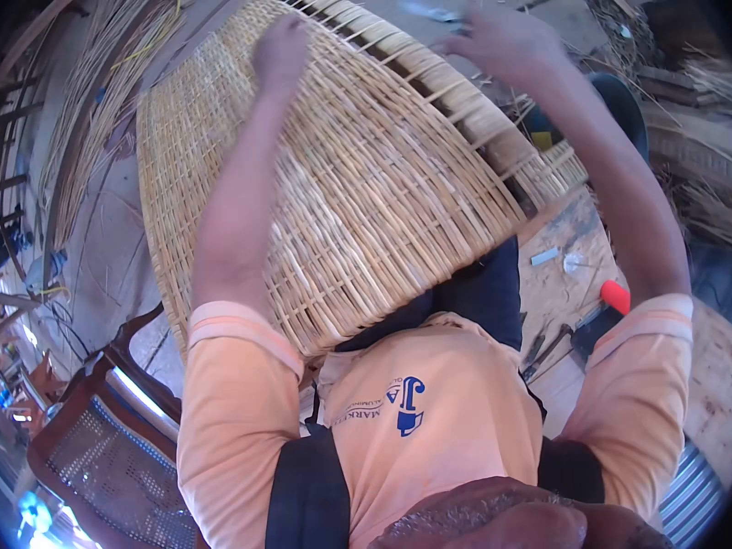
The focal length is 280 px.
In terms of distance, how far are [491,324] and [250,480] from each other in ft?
1.333

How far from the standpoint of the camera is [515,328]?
436 millimetres

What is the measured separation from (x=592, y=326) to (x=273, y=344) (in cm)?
80.0

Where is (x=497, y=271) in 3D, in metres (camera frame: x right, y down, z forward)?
(0.214, -0.004, 0.423)

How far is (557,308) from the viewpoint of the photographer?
1.853 feet

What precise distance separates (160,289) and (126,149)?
2.523 ft

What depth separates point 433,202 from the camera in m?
0.298

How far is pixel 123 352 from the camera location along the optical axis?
0.560 m

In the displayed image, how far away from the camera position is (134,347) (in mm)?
1064

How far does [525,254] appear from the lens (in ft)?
1.709

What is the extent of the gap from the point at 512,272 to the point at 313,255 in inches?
12.97

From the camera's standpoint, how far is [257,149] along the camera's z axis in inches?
10.37

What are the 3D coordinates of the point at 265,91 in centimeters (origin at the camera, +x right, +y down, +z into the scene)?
(-11.2, -20.7, 25.4)

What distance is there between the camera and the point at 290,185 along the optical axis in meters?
0.348

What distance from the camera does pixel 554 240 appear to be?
0.500 metres

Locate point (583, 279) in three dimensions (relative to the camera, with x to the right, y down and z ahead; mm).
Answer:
(525, 15, 530)

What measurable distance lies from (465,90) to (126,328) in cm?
99.7
